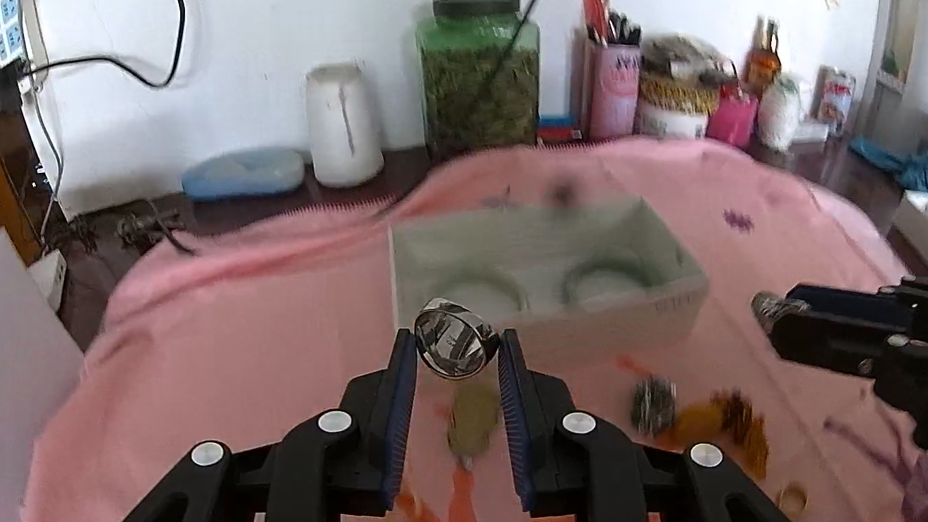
Q1. Check whether the width of the white plastic jug at (x=344, y=124) is under 3 cm.
A1. nope

Q2. Can you measure the flat pale-blue case at (x=243, y=174) to the white plastic jug at (x=344, y=124)? Use a full sentence.
A2. A straight line from the flat pale-blue case at (x=243, y=174) to the white plastic jug at (x=344, y=124) would be 13.3 cm long.

Q3. Need depth of the yellow-patterned round tin at (x=670, y=102) from the camera. Use a full sentence.
A3. The image puts the yellow-patterned round tin at (x=670, y=102) at a depth of 41.3 cm.

Q4. Checking: how far is the yellow-patterned round tin at (x=670, y=102) from the pink cylindrical pen holder at (x=614, y=85)? Use a full sentence.
A4. The 3D distance between the yellow-patterned round tin at (x=670, y=102) and the pink cylindrical pen holder at (x=614, y=85) comes to 6.8 cm.

